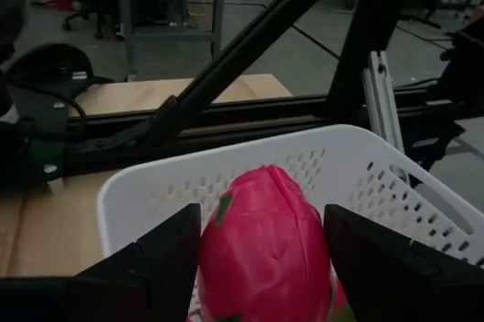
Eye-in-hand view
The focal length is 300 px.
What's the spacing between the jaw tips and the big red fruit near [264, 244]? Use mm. Close to 19 millimetres.
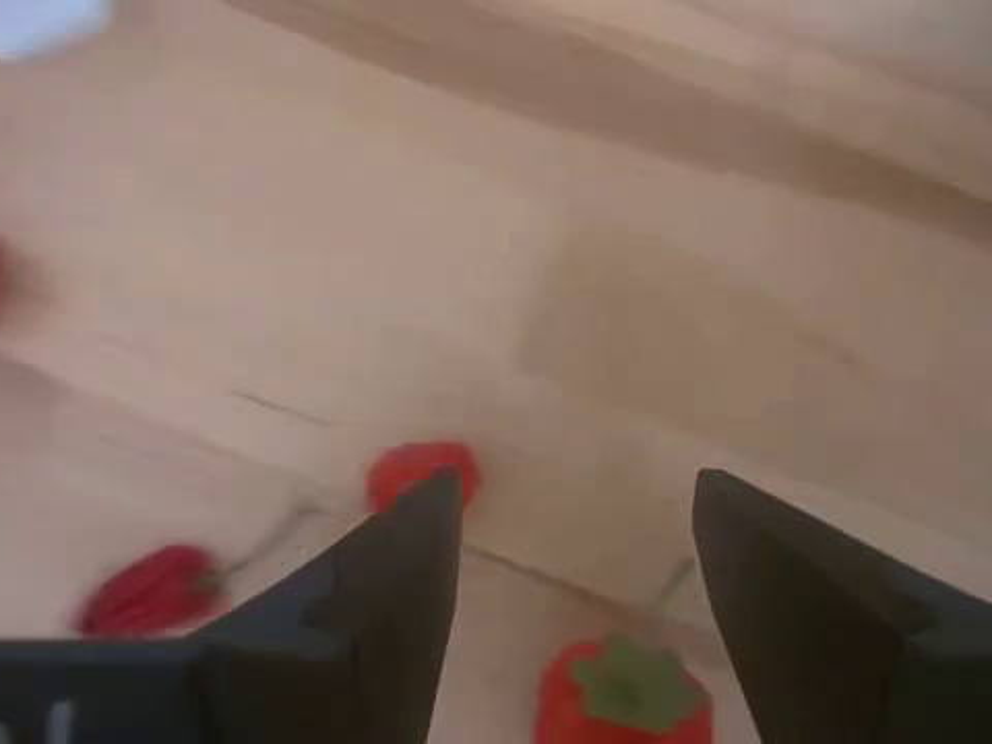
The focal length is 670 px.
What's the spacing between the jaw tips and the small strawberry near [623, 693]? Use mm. Close to 82 millimetres.
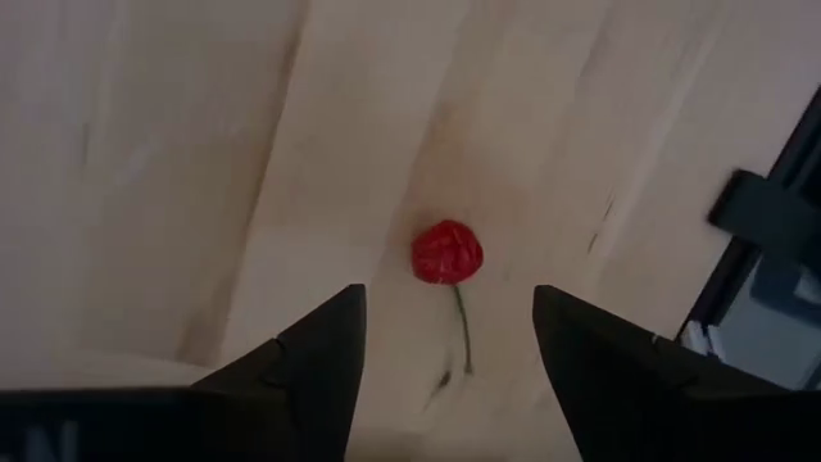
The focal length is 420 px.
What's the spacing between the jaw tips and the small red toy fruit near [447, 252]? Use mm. Close to 41 millimetres.
